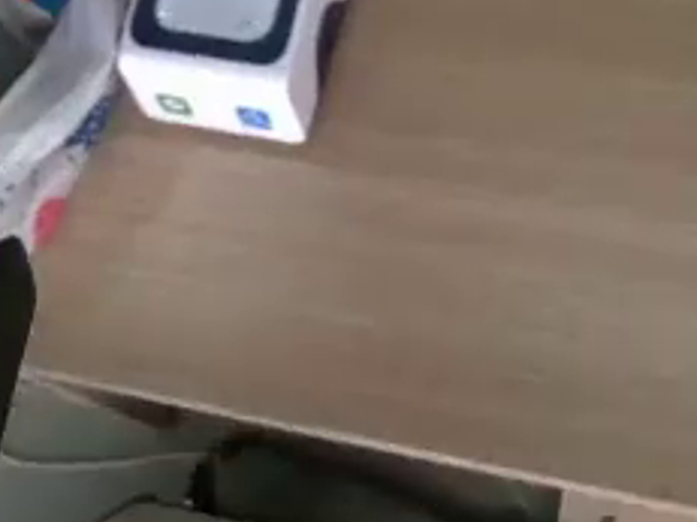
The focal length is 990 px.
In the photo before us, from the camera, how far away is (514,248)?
495mm

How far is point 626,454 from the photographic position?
17.97 inches

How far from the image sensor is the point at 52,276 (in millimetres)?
524

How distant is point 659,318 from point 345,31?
22.6cm

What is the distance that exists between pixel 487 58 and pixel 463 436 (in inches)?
7.85

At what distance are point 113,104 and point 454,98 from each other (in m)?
0.19

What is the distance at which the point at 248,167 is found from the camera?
0.53 m

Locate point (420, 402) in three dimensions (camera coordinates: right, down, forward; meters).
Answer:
(0.035, 0.069, 0.477)

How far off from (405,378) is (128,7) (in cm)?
23.9

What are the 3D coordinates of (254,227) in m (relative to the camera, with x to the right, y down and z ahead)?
(-0.049, -0.017, 0.516)

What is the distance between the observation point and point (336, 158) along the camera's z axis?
522 millimetres

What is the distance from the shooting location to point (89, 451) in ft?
3.99

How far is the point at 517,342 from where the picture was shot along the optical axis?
1.575ft

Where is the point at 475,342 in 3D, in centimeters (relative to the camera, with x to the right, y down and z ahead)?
(6.2, 4.0, 48.3)

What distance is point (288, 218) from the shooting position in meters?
0.52

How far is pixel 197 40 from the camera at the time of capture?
0.49 m

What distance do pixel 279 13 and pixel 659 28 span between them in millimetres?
197

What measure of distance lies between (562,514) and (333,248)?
77.9cm
